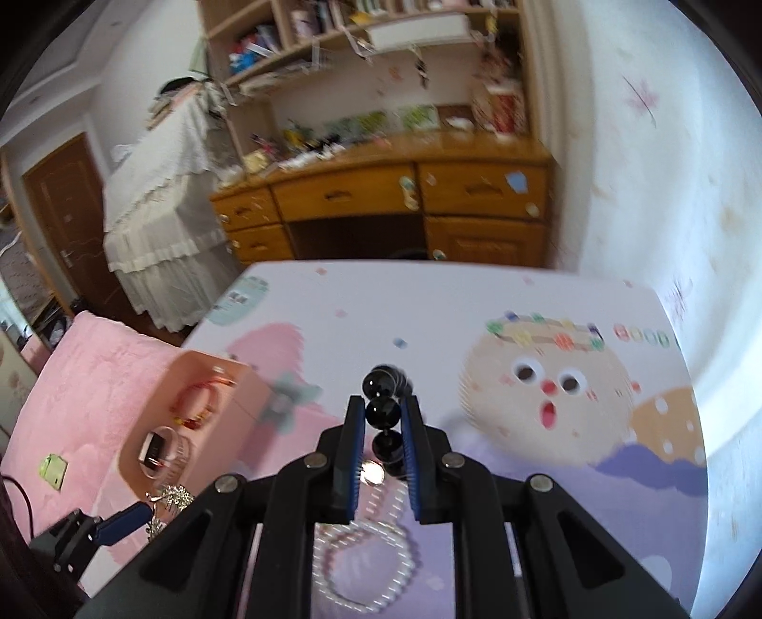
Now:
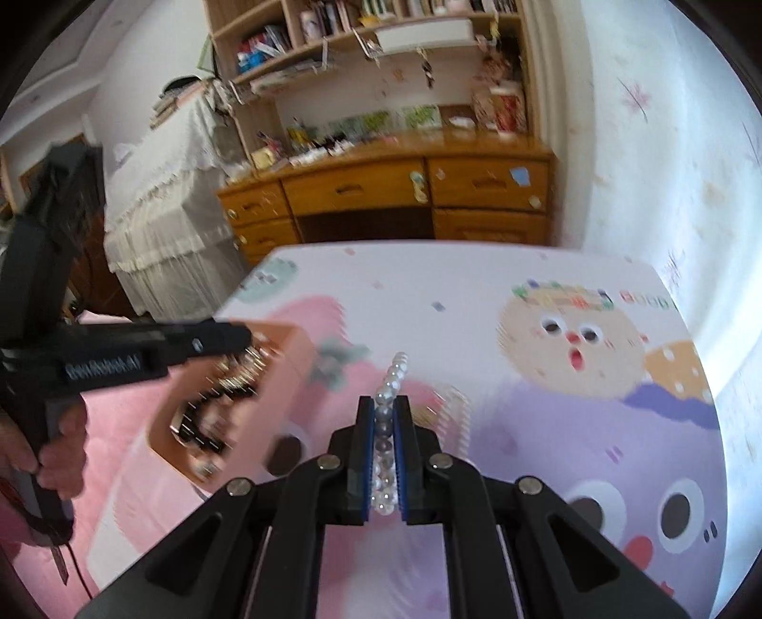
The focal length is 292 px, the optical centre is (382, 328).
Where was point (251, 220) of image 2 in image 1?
[243, 225]
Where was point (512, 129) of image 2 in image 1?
[510, 131]
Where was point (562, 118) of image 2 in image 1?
[563, 120]
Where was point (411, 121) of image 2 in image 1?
[408, 121]
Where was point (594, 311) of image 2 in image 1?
[579, 352]
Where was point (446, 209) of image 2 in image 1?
[438, 216]
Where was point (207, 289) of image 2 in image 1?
[202, 292]
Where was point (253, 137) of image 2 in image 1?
[247, 139]
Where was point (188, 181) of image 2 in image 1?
[182, 185]
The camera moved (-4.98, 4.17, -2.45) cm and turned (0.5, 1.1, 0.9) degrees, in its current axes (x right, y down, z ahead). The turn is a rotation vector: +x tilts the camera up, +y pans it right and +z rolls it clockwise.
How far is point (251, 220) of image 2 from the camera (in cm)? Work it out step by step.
Same point in image 1: (243, 225)
Lens distortion: too large to triangulate
Depth by eye: about 100.2 cm
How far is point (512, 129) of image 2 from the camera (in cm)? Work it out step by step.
Same point in image 1: (510, 131)
Lens distortion: too large to triangulate
Depth by eye: about 68.5 cm
